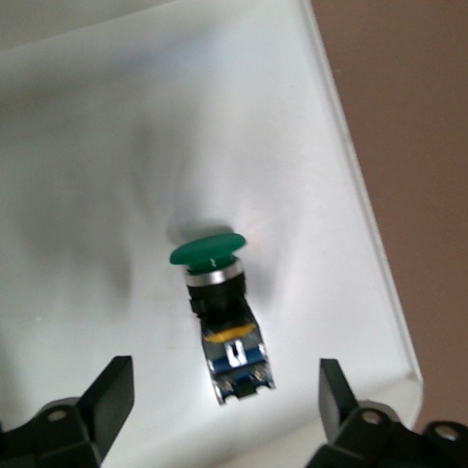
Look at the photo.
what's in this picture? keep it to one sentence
a green mushroom-style push button with a black body and a metal ring lies in a white tray on a brown surface, with two black gripper fingers at the bottom of the view.

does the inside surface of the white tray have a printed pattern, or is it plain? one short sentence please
it's plain white with just some soft grey shadows on it.

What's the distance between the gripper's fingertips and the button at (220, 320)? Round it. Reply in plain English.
Looks like 4 centimeters.

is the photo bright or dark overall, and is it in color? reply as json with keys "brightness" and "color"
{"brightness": "bright", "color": true}

